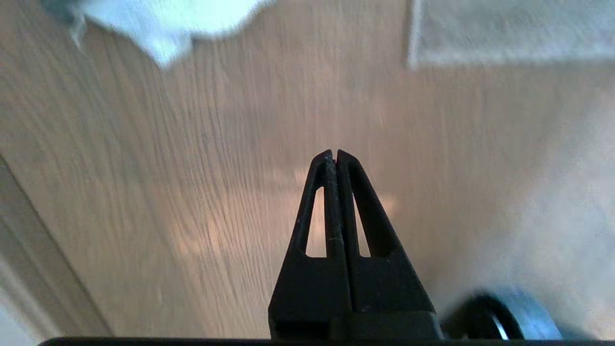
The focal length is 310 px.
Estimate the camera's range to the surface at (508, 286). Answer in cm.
51.7 cm from the camera.

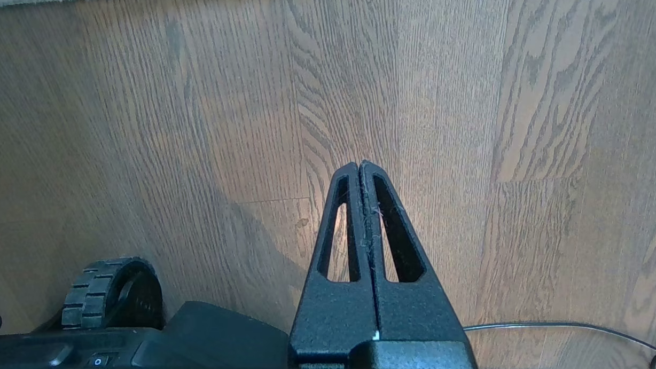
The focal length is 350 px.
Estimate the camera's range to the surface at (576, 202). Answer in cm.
47.9 cm from the camera.

